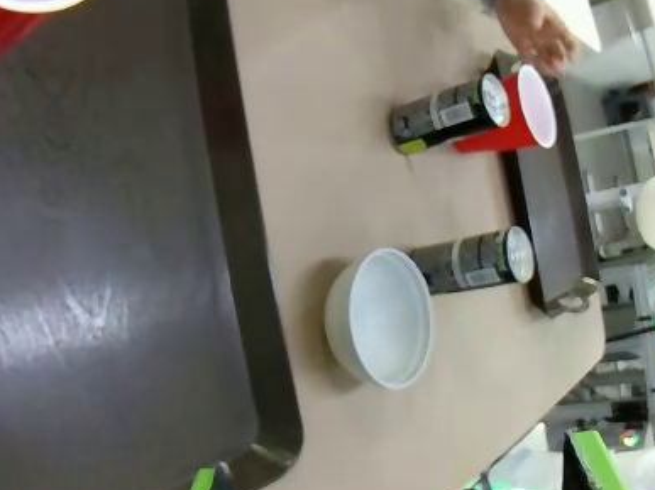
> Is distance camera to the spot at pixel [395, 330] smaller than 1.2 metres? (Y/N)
Y
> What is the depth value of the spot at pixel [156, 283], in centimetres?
Depth: 38.1 centimetres.
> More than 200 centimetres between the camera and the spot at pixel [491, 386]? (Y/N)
N
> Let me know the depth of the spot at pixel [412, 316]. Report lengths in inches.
The depth is 20.3 inches.
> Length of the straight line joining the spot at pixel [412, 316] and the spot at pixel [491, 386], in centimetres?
roughly 22.6 centimetres
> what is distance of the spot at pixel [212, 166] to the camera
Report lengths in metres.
The depth is 0.425 metres.
